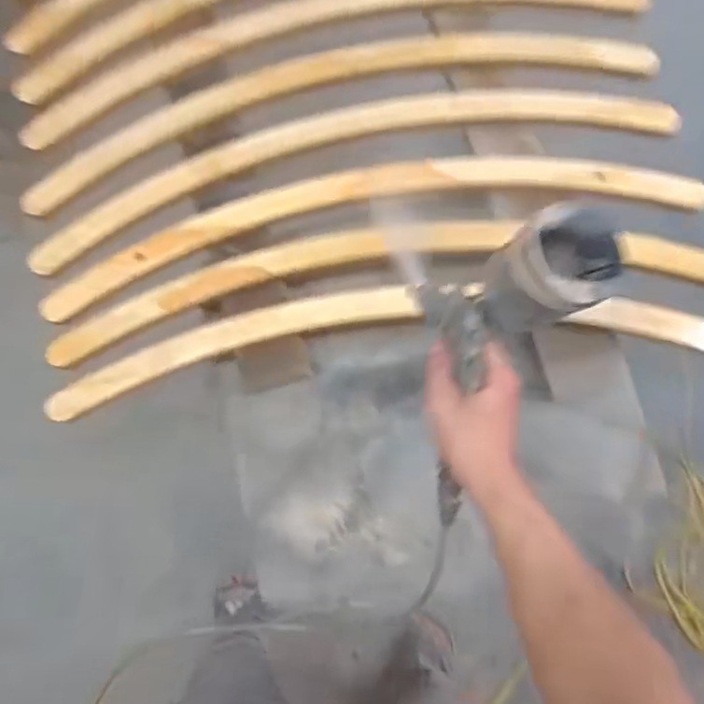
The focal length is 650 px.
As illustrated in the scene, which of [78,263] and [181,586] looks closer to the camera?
[78,263]

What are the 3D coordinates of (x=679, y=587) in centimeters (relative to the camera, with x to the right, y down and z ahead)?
(68.5, 49.4, 135.8)

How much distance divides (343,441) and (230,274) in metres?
0.27

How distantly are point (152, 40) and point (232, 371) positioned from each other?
1.739 feet

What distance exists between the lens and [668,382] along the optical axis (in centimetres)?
139.8

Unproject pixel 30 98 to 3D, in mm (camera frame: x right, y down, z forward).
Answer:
(-448, -353, 903)

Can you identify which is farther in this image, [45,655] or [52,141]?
[45,655]

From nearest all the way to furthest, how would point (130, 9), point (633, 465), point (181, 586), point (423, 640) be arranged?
1. point (633, 465)
2. point (130, 9)
3. point (423, 640)
4. point (181, 586)

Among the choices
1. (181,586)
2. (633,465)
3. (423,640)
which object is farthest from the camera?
(181,586)

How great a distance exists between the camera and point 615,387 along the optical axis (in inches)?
34.33

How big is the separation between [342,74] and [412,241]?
0.33 m

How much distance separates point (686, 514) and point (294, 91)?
3.824ft

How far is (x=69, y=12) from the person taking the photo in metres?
0.94

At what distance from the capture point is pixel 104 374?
2.617 feet

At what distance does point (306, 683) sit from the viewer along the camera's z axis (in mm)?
1188

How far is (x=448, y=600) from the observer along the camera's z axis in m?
1.32

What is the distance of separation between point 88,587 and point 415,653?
0.75 metres

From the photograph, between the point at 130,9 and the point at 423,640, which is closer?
the point at 130,9

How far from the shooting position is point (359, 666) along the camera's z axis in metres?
1.27

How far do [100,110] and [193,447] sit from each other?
2.849 ft

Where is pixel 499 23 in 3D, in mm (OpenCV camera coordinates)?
(231, -516, 1020)

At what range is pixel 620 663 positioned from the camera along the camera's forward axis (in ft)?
1.33

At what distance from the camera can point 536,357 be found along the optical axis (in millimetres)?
878
